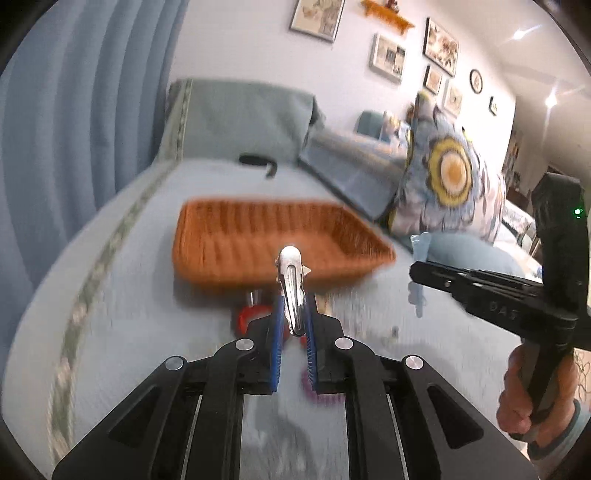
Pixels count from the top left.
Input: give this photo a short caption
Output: gripper holding a clip near a basket
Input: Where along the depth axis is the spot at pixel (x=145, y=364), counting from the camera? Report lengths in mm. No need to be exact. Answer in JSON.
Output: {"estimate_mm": 160}
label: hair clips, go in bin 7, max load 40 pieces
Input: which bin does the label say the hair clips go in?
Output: they go in bin 7.
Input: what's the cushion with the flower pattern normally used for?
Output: it's for leaning on or resting against comfortably.
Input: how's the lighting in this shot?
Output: it's bright and even, with some glare from the ceiling lights.
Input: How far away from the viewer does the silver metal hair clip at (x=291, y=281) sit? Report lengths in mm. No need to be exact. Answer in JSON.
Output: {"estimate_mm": 135}
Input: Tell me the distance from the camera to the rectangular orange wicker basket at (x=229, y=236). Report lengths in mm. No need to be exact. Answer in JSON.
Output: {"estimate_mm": 367}
